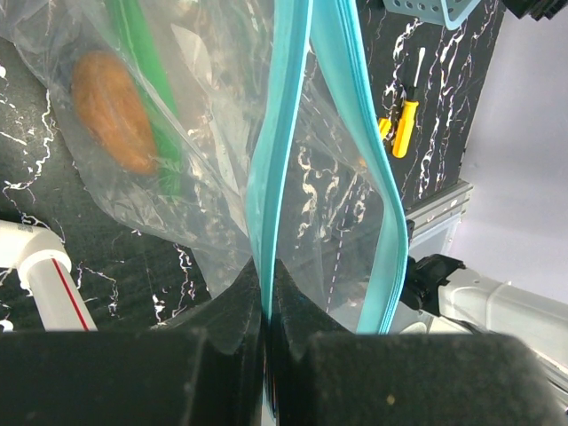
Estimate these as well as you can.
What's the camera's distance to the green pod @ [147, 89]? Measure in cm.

30.3cm

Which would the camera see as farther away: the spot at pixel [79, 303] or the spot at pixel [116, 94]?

the spot at pixel [116, 94]

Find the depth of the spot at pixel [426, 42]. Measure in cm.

50.2cm

